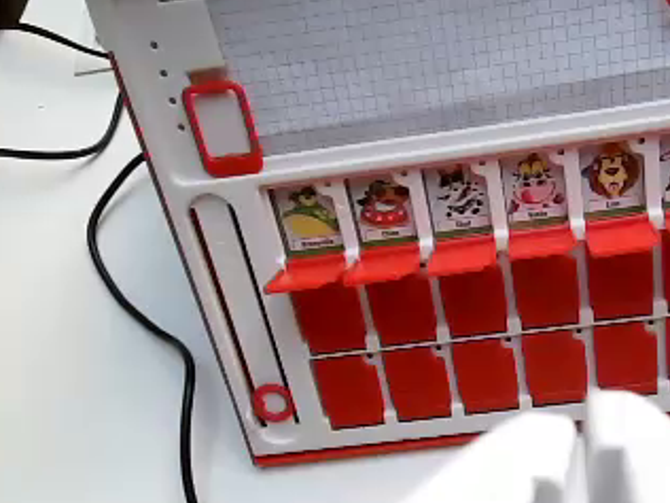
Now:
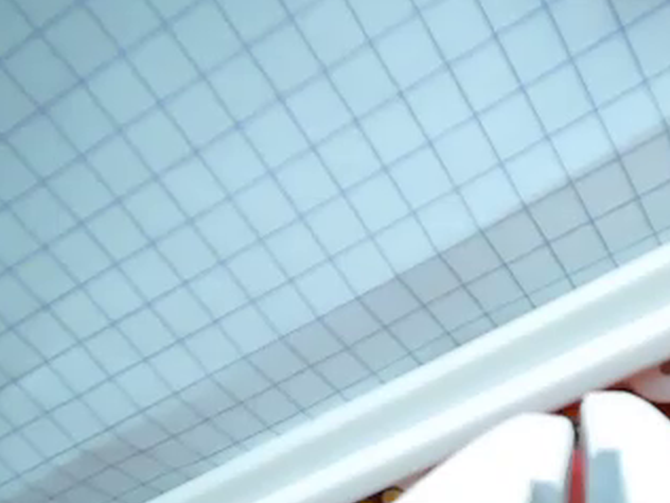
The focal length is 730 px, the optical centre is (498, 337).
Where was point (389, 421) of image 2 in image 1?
[558, 125]
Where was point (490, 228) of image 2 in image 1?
[613, 77]
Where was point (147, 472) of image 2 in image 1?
[474, 116]
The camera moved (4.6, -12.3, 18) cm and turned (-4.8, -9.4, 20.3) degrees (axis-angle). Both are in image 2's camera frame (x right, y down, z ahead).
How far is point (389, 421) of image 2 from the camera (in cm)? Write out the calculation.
In image 1: (558, 125)
Lens distortion: small
Without the rotation = (558, 125) rotated by (4.8, 9.4, -20.3) degrees = (589, 24)
Parallax in y = 24 − 421 = -397 px
Pixels from centre = 24 − 337 = -313 px
Depth = (focal length × move down − pixels from centre × move ahead) / parallax = (730 × (-12.3) − (-313) × 18) / (-397) = (-8979 − (-5634)) / (-397) = -3345 / (-397) = 8.4 cm
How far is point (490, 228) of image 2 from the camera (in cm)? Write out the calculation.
In image 1: (613, 77)
Lens distortion: small
Without the rotation = (613, 77) rotated by (4.8, 9.4, -20.3) degrees = (627, -50)
Parallax in y = -50 − 228 = -278 px
Pixels from centre = -50 − 337 = -387 px
Depth = (focal length × move down − pixels from centre × move ahead) / parallax = (730 × (-12.3) − (-387) × 18) / (-278) = (-8979 − (-6966)) / (-278) = -2013 / (-278) = 7.2 cm
